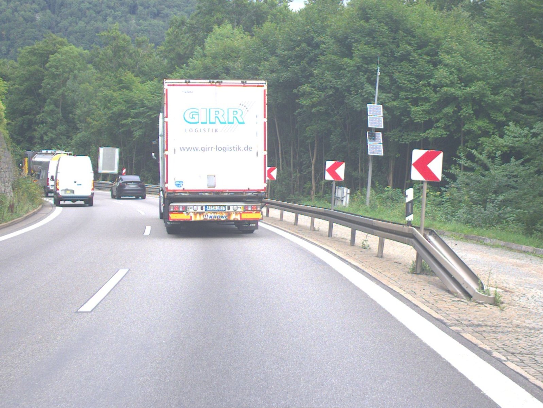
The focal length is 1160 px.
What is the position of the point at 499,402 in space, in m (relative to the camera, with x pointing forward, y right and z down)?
(8.09, 1.59, 1.37)

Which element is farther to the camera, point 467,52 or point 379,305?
point 467,52

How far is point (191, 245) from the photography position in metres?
26.2

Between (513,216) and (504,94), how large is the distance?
21456mm

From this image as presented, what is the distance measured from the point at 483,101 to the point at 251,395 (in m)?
59.3

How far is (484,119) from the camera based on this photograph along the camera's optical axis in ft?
214

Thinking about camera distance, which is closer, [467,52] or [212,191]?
[212,191]

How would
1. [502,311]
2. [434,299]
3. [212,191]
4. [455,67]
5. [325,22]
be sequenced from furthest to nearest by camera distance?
[325,22] > [455,67] > [212,191] > [434,299] > [502,311]

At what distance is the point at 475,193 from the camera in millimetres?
58862

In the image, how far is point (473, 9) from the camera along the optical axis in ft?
259

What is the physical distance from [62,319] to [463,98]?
62.1 metres

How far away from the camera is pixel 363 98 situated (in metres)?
68.8

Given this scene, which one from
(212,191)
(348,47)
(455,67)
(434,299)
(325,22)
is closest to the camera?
(434,299)

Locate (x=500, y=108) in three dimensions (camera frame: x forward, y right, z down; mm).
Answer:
(65944, 12981, -5385)

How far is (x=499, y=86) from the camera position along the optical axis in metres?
65.9

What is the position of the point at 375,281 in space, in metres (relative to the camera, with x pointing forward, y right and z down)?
(17.43, 1.56, 1.15)

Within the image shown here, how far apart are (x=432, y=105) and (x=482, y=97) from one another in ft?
14.7

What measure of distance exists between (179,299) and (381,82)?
55082mm

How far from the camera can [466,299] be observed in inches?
603

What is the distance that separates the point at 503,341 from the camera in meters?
11.4

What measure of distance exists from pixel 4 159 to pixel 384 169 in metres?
31.8

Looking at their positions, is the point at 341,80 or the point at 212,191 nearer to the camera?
the point at 212,191

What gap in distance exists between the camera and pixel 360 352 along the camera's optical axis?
34.3 feet
